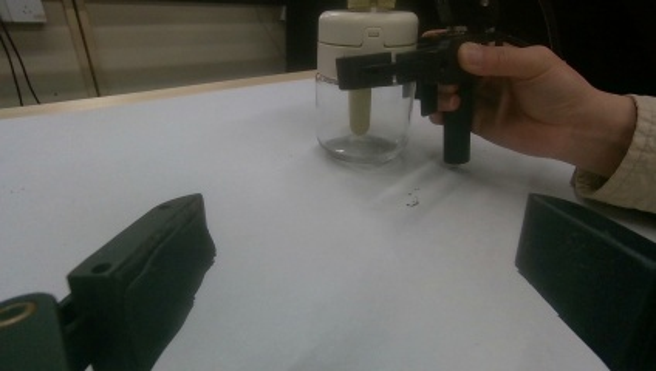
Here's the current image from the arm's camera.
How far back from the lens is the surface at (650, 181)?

About 24.0 centimetres.

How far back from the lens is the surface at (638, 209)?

About 26.5 centimetres.

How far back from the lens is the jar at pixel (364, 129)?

About 27.3 centimetres.

